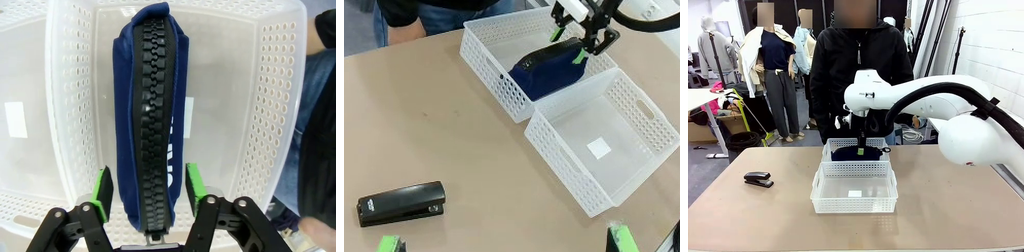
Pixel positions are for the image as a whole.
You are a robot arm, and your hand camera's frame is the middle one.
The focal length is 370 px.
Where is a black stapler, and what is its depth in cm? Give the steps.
Position in the image: (400, 203)
Endpoints: (358, 211), (445, 196)
Apparent size = √((445 − 358)² + (211 − 196)²) = 88 px
Real size ≈ 11.6 cm
Depth = focal length × real size / apparent size = 370 × 11.6 / 88 = 48.8 cm
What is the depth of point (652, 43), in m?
1.08
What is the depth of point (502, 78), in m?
0.65
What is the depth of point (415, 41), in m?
0.70
